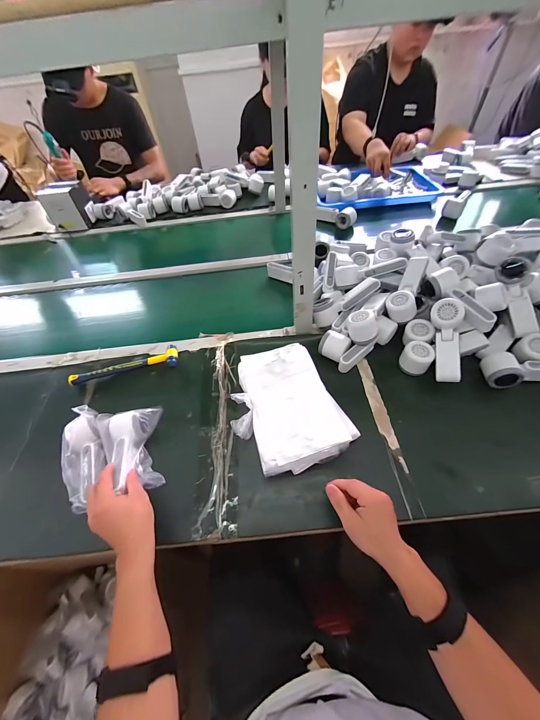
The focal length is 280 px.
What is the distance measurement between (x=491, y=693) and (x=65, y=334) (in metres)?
2.261

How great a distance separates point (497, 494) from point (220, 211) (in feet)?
4.150

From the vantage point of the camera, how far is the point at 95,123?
1277 millimetres

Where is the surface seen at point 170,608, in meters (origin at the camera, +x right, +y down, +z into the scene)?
(-0.273, 0.683, 0.780)

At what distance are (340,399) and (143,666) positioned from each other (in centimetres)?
47.3

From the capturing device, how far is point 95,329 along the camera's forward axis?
193.6 cm

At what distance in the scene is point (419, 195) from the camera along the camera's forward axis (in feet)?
3.653

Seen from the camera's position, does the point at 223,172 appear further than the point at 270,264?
Yes

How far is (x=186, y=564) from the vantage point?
2.745ft

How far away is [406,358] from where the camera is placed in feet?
1.924

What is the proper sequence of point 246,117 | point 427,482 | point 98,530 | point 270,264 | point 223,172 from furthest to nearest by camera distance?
point 246,117 > point 223,172 > point 270,264 > point 427,482 > point 98,530

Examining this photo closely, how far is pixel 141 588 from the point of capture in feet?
1.208

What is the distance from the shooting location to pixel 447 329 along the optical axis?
1.888 ft

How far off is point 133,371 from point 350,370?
49.5cm

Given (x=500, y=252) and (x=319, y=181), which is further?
(x=319, y=181)

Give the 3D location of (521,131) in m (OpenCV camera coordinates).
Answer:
(1.225, -1.110, 1.383)

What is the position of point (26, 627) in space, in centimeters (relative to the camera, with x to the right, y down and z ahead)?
(-56.6, 62.3, 66.0)

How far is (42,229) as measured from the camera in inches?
48.87

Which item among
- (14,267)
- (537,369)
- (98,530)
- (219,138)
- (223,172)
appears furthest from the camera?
(219,138)

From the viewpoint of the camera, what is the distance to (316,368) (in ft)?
1.872

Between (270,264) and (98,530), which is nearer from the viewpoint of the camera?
(98,530)

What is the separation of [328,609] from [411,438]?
74.0 centimetres

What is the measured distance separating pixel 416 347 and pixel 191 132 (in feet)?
8.210
